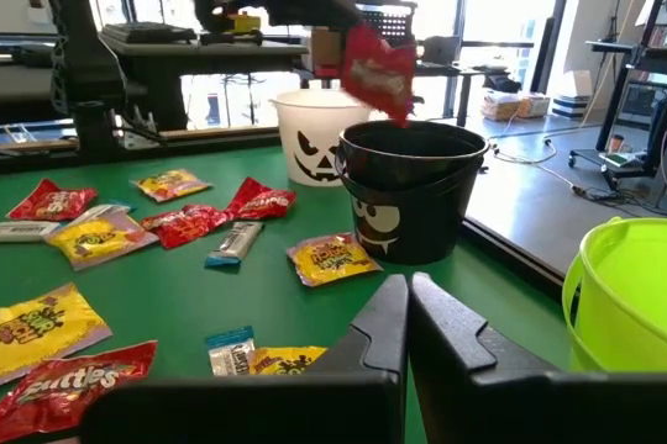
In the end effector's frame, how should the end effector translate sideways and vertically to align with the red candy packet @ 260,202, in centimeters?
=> To center the red candy packet @ 260,202 on the tool axis, the gripper moves 14.9 centimeters left and 9.2 centimeters down.
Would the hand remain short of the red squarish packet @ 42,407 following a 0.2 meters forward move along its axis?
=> no
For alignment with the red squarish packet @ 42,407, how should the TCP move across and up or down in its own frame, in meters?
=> It's 0.197 meters left and 0.120 meters down in the gripper's frame.
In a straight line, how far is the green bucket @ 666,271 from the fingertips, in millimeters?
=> About 231 millimeters from the green bucket @ 666,271.
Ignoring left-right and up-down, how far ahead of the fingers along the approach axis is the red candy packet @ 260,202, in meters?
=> 0.372 meters forward.
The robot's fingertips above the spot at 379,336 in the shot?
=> Yes.
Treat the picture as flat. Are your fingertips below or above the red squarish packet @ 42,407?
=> In the picture, the fingertips are above the red squarish packet @ 42,407.
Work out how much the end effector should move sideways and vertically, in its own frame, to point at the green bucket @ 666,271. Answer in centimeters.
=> To line the gripper up with the green bucket @ 666,271 in its own frame, it should move 17.7 centimeters right and 6.3 centimeters down.
